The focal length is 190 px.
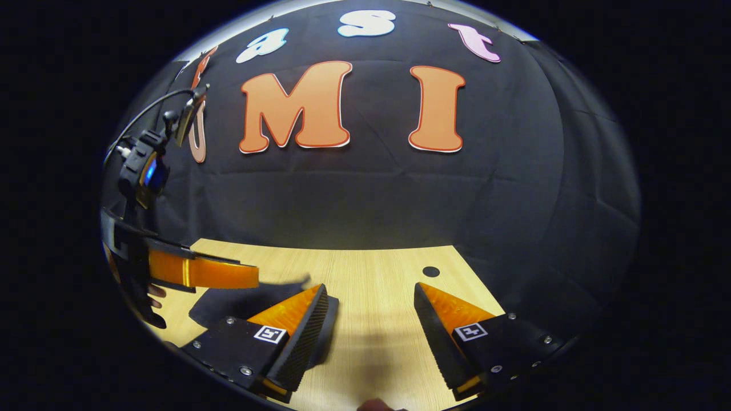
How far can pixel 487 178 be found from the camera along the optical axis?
485 millimetres

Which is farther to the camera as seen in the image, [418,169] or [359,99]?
[418,169]

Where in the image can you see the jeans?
(228, 299)

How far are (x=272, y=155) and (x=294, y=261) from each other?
0.40 metres

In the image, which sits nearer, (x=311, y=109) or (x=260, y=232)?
(x=311, y=109)

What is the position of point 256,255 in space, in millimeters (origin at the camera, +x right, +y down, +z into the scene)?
(-425, 198, 592)

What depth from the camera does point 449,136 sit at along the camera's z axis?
430mm

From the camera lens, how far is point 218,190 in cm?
53.0

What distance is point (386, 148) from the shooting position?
0.46 m

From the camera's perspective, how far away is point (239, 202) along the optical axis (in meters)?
0.55

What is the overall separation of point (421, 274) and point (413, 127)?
0.48 meters

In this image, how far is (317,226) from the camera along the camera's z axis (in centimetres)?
59.2

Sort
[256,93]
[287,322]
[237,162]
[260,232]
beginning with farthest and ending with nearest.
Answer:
[260,232] → [237,162] → [256,93] → [287,322]

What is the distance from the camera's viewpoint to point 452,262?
1.787 feet

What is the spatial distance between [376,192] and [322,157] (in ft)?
0.63

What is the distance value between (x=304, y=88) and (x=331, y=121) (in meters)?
0.14

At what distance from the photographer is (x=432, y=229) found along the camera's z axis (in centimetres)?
59.2

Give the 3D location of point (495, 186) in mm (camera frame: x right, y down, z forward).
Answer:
(429, -87, 494)
